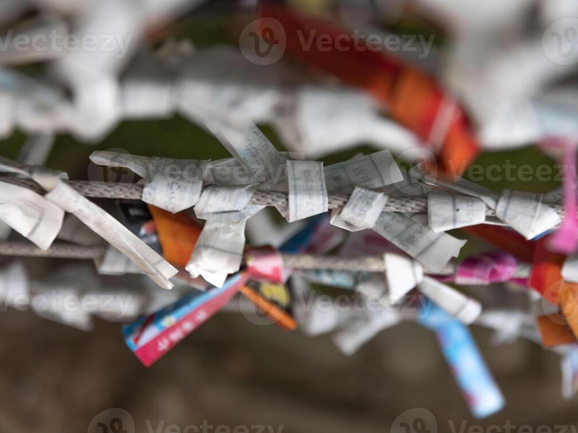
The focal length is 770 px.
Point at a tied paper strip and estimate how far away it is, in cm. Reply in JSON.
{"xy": [54, 195], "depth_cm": 28.2}
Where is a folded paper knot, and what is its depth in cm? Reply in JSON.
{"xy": [486, 268], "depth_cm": 31.7}
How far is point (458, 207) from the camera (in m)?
0.28
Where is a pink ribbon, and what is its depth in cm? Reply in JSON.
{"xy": [570, 204], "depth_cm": 28.7}
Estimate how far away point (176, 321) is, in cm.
32.9
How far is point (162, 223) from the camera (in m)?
0.31
